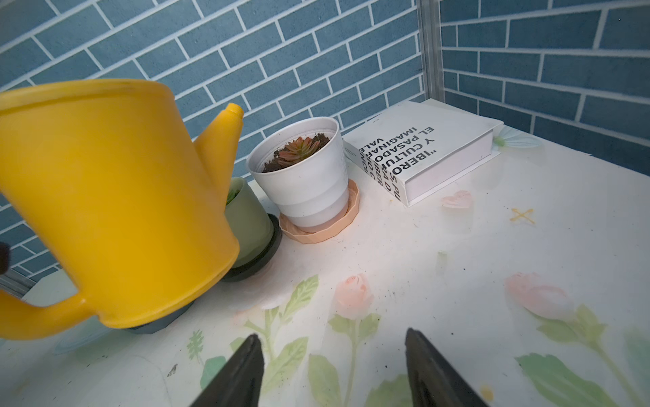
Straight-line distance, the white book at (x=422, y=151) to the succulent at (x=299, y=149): 17.9 cm.
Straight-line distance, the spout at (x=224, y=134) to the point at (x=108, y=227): 10.7 cm.
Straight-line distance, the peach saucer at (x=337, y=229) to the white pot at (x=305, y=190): 7.8 cm.
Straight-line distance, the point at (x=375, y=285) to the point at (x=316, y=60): 48.5 cm.
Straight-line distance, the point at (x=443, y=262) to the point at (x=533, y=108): 32.7 cm.
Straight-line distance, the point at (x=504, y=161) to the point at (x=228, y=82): 54.3 cm.
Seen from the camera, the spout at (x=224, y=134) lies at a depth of 19.9 cm.
